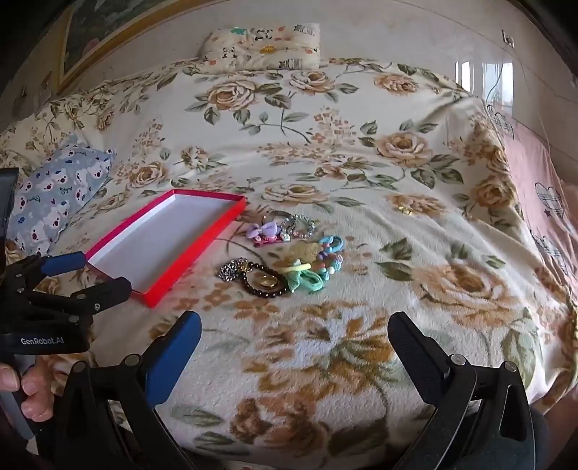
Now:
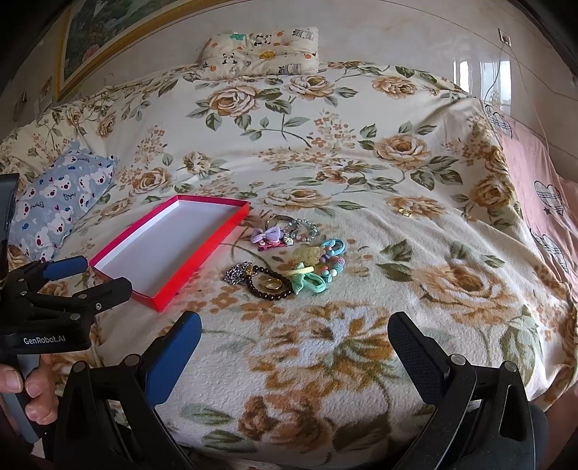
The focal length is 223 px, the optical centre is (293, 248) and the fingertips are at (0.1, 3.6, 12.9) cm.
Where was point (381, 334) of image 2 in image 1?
[380, 335]
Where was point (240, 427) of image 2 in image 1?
[231, 430]
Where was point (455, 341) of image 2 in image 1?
[456, 344]
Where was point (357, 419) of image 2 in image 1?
[353, 423]
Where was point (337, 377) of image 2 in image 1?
[333, 380]
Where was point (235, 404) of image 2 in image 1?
[227, 405]
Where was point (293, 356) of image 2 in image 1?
[288, 357]
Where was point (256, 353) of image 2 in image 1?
[249, 353]
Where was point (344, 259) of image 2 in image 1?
[342, 257]
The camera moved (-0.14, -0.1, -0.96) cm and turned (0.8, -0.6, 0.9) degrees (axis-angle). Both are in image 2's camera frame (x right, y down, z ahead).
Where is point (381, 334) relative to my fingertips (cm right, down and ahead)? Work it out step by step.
Match in image 1: (380, 335)
Lens distortion: too large to triangulate
Depth ≈ 19.6 cm
Right of the camera ≈ 8.7 cm
Down from the camera ≈ 8.5 cm
From the fingertips = (right, down, depth) - fingertips = (8.7, 8.5, 19.6) - (0.1, 3.6, 12.9) = (8.6, 4.9, 6.7) cm
Would closing now pinch that exact spot? no
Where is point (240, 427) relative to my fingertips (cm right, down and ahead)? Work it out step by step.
Match in image 1: (231, 430)
Lens distortion: too large to triangulate
Depth ≈ 13.8 cm
Right of the camera ≈ -4.5 cm
Down from the camera ≈ 15.0 cm
From the fingertips = (right, down, depth) - fingertips = (-4.5, 15.0, 13.8) - (0.1, 3.6, 12.9) = (-4.6, 11.4, 0.9) cm
Would closing now pinch that exact spot? no
